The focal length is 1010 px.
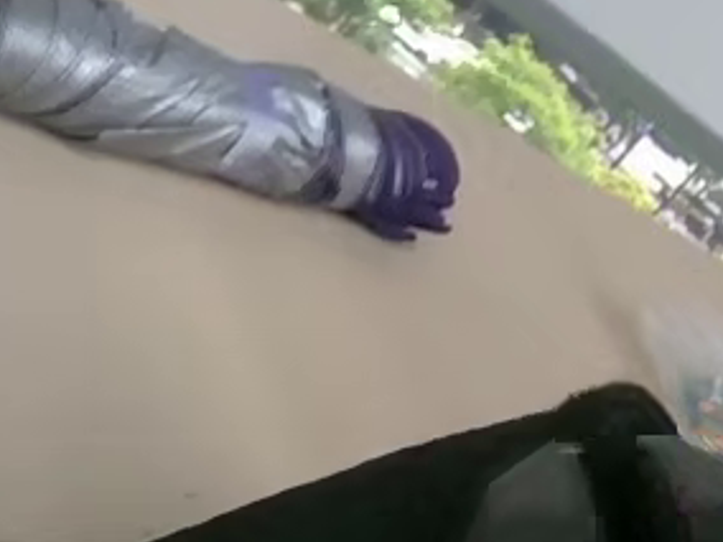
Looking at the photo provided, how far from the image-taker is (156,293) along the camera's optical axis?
0.316 meters

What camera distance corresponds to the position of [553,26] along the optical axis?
0.840 m

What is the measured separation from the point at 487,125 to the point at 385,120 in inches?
11.29

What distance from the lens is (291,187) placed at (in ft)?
1.275

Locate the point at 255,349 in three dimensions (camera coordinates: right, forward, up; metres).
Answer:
(-0.032, 0.324, -0.025)

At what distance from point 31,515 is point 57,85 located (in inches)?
5.64

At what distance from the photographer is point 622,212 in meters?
0.727

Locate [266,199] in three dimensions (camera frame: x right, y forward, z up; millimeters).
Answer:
(-35, 399, 26)

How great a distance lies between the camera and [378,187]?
1.332 ft

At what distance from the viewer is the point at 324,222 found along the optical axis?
16.36 inches

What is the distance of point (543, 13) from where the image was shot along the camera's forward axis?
2.733 feet

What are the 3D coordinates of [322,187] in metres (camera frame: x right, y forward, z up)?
(-0.013, 0.393, 0.031)

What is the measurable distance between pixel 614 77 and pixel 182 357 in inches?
26.21

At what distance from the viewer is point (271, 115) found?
368mm

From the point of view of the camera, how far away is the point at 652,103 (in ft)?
2.938
